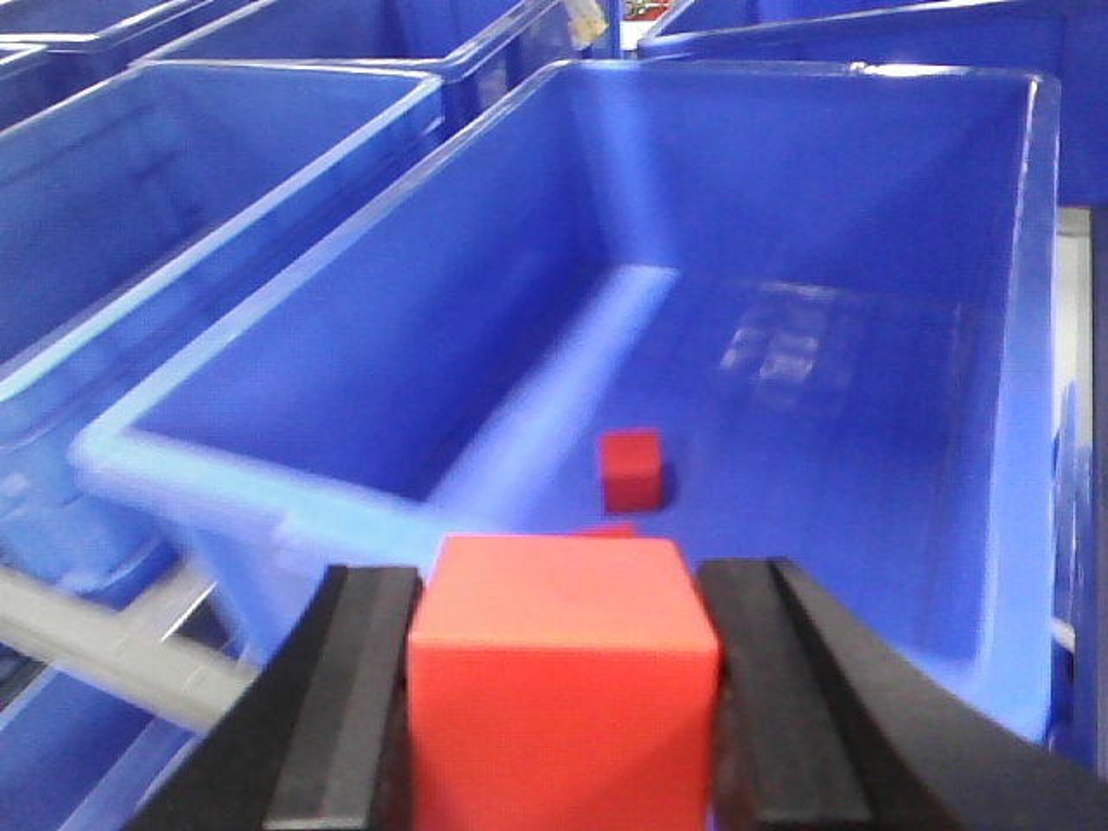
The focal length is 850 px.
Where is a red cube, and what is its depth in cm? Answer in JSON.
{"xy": [554, 625], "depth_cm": 9.3}
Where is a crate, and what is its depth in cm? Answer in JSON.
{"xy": [779, 208], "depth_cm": 66.6}
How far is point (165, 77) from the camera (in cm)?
77.9
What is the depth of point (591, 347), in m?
0.656
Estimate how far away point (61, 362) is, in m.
0.431
